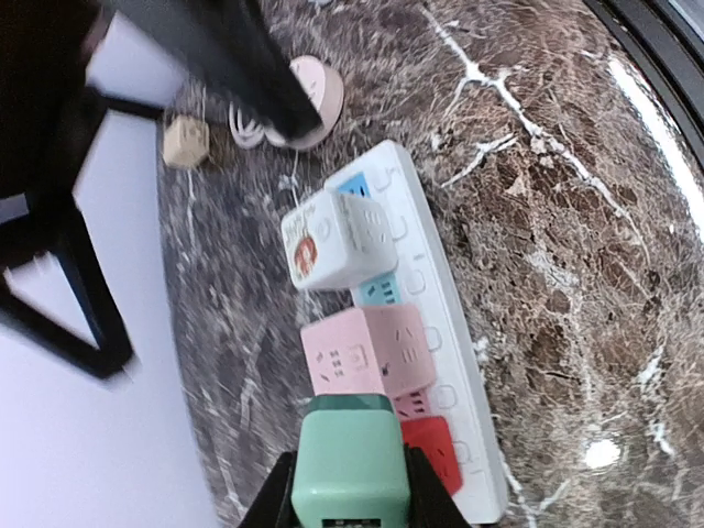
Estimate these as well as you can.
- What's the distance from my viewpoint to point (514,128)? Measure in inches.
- roughly 9.6 in
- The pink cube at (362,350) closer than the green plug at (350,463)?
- no
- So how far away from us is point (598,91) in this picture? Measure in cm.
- roughly 20.0 cm
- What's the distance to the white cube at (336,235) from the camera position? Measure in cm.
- roughly 23.5 cm
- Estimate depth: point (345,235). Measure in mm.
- roughly 234 mm
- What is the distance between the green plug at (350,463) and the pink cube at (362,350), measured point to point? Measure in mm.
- roughly 142 mm
